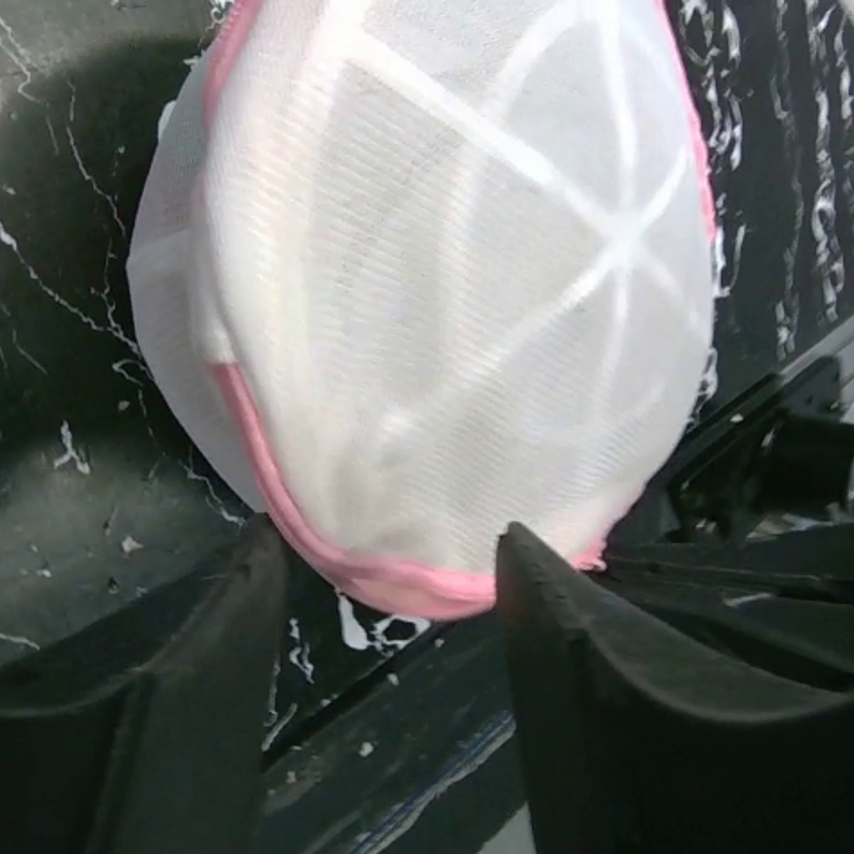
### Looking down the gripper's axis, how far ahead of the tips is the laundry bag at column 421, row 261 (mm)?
Around 27 mm to go.

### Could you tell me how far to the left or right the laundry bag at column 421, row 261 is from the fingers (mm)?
Around 6 mm to the right.

